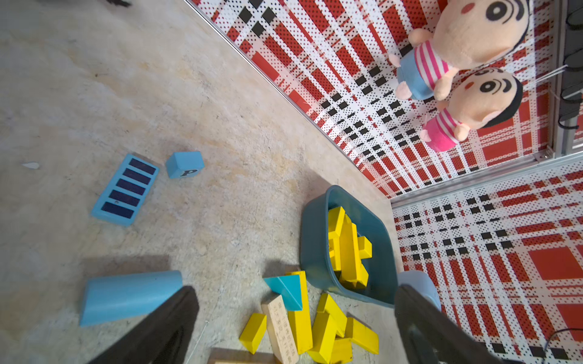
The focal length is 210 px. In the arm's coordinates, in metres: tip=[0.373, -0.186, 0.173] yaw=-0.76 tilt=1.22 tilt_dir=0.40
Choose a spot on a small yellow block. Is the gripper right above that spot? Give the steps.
Small yellow block: pixel (253, 332)
Spot straight below the gripper: (167, 308)
Gap right in the picture ≈ 0.085 m
Gap up in the picture ≈ -0.020 m
Picture right, in the arm's axes = (cos(yaw), sin(yaw)) = (cos(-0.76), sin(-0.76)) = (0.725, -0.689)
Picture up, in the arm's axes = (-sin(yaw), cos(yaw)) = (0.689, 0.725)
Move = gap right * picture right + gap up * picture up = 0.085 * (0.725, -0.689) + (-0.020) * (0.689, 0.725) = (0.048, -0.073) m
Target = tip + move = (0.373, -0.186) + (0.048, -0.073) = (0.421, -0.259) m
Length of the move = sqrt(0.048^2 + (-0.073)^2) = 0.087 m
Lined up (within 0.02 m)? 0.087 >= 0.02, so no
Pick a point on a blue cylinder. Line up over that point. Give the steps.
Blue cylinder: pixel (118, 297)
Spot straight below the gripper: (167, 308)
Gap right in the picture ≈ -0.044 m
Gap up in the picture ≈ 0.004 m
Picture right, in the arm's axes = (cos(yaw), sin(yaw)) = (cos(-0.76), sin(-0.76)) = (0.725, -0.689)
Picture up, in the arm's axes = (-sin(yaw), cos(yaw)) = (0.689, 0.725)
Move = gap right * picture right + gap up * picture up = -0.044 * (0.725, -0.689) + 0.004 * (0.689, 0.725) = (-0.029, 0.033) m
Target = tip + move = (0.373, -0.186) + (-0.029, 0.033) = (0.344, -0.153) m
Length of the move = sqrt((-0.029)^2 + 0.033^2) = 0.044 m
Lined up already (within 0.02 m)? 0.044 >= 0.02, so no
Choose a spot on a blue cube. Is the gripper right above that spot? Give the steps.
Blue cube: pixel (185, 164)
Spot straight below the gripper: (167, 308)
Gap right in the picture ≈ -0.031 m, after correcting for the viewing angle (in raw pixels, the point is right of the landing spot)
Gap up in the picture ≈ 0.120 m
Picture right, in the arm's axes = (cos(yaw), sin(yaw)) = (cos(-0.76), sin(-0.76)) = (0.725, -0.689)
Picture up, in the arm's axes = (-sin(yaw), cos(yaw)) = (0.689, 0.725)
Move = gap right * picture right + gap up * picture up = -0.031 * (0.725, -0.689) + 0.120 * (0.689, 0.725) = (0.060, 0.108) m
Target = tip + move = (0.373, -0.186) + (0.060, 0.108) = (0.433, -0.078) m
Length of the move = sqrt(0.060^2 + 0.108^2) = 0.124 m
Lined up (within 0.02 m)? 0.124 >= 0.02, so no
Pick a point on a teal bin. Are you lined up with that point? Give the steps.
Teal bin: pixel (379, 292)
Spot straight below the gripper: (167, 308)
Gap right in the picture ≈ 0.390 m
Gap up in the picture ≈ 0.035 m
Picture right, in the arm's axes = (cos(yaw), sin(yaw)) = (cos(-0.76), sin(-0.76)) = (0.725, -0.689)
Picture up, in the arm's axes = (-sin(yaw), cos(yaw)) = (0.689, 0.725)
Move = gap right * picture right + gap up * picture up = 0.390 * (0.725, -0.689) + 0.035 * (0.689, 0.725) = (0.307, -0.243) m
Target = tip + move = (0.373, -0.186) + (0.307, -0.243) = (0.680, -0.429) m
Length of the move = sqrt(0.307^2 + (-0.243)^2) = 0.392 m
Lined up (within 0.02 m)? 0.392 >= 0.02, so no
